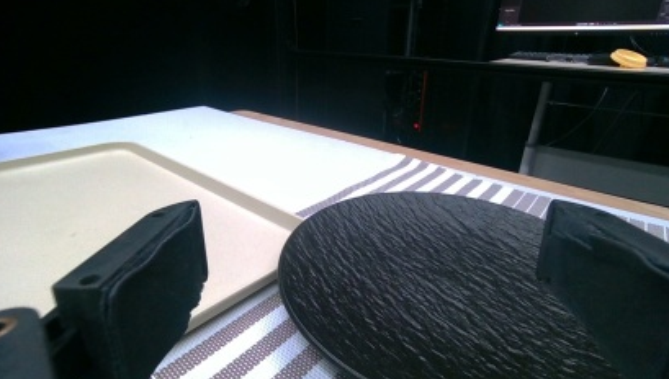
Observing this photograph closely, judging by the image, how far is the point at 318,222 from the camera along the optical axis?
0.268m

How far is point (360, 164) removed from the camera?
1.502ft

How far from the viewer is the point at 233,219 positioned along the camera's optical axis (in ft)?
1.025

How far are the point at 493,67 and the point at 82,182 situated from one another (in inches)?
45.04

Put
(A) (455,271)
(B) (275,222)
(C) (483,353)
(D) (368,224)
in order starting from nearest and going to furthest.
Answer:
1. (C) (483,353)
2. (A) (455,271)
3. (D) (368,224)
4. (B) (275,222)

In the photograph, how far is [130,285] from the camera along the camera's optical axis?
0.062 m

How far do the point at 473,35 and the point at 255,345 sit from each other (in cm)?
159.3

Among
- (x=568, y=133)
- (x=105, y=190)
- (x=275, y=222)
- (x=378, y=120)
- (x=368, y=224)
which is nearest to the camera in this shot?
(x=368, y=224)

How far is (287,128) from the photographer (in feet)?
2.026

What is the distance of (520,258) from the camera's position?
0.239 meters

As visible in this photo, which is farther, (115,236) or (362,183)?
(362,183)

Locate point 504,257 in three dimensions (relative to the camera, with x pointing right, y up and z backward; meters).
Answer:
(0.118, -0.047, -0.243)

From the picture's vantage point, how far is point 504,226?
27.1 centimetres

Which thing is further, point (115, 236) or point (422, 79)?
point (422, 79)

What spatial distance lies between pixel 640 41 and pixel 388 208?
1457 mm

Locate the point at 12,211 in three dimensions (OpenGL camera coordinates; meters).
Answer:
(-0.284, -0.020, -0.315)

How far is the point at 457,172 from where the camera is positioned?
0.434 metres

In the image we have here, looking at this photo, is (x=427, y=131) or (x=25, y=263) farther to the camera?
(x=427, y=131)

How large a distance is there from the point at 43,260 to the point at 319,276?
19.9 cm

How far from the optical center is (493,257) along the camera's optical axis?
0.244 metres

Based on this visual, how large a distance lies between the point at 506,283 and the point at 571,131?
1.606 m

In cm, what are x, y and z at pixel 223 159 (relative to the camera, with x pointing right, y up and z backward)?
(-14.4, 3.9, -46.5)

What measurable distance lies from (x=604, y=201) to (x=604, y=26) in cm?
125.3
